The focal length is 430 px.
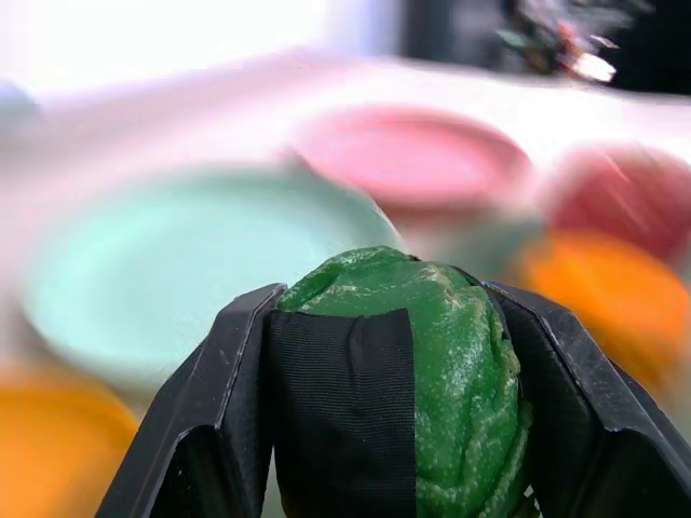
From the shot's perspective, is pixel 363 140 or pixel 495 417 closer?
pixel 495 417

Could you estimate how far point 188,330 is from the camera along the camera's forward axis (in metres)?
0.21

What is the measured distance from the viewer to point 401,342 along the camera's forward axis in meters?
0.07

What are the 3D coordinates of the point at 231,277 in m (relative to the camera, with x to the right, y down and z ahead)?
(-0.065, 0.010, 0.243)

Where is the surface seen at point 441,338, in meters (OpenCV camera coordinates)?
(0.015, 0.012, 0.068)

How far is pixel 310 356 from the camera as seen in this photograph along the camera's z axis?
0.07 metres

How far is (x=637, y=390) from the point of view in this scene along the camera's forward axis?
6.2 cm

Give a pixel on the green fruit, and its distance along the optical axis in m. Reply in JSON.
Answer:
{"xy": [455, 377], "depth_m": 0.064}

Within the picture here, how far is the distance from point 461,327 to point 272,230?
0.748 ft

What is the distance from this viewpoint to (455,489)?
0.06m

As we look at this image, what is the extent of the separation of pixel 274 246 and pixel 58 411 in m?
0.14

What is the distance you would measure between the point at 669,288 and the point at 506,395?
5.04 inches

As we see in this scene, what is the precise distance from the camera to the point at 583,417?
0.192 feet

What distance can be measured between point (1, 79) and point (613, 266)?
633 mm

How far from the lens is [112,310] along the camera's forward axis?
0.22 meters

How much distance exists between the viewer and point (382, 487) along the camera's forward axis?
0.193 ft

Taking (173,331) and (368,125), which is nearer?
(173,331)

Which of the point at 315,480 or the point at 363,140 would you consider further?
the point at 363,140
